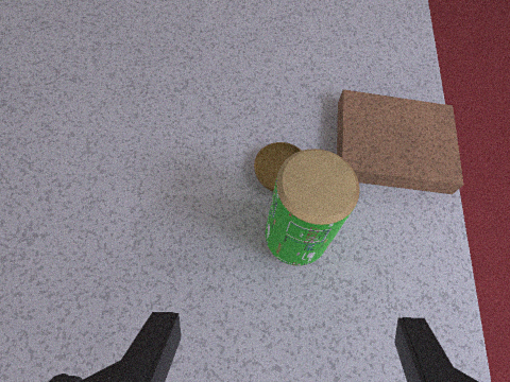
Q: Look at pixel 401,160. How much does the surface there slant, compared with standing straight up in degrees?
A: 90
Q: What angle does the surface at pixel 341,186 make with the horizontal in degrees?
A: 0
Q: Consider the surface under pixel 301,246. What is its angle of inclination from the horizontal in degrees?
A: 90
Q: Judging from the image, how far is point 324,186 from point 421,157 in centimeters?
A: 18.9
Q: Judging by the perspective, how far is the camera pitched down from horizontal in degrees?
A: 64
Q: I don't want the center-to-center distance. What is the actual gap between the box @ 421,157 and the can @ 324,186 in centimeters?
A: 4.9
